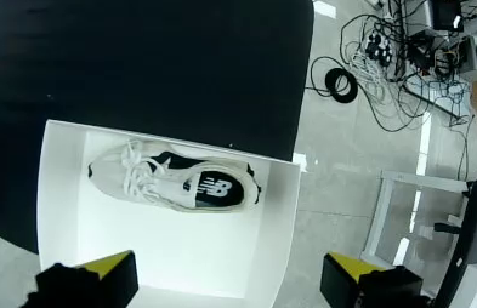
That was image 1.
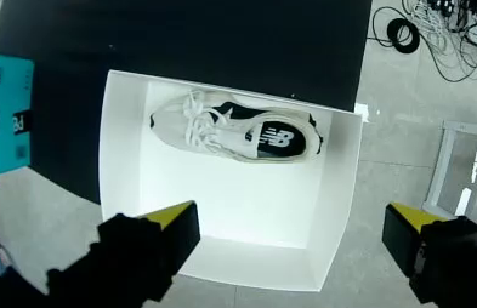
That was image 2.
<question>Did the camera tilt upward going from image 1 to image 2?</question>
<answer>No</answer>
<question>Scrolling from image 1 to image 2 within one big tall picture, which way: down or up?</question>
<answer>Down</answer>
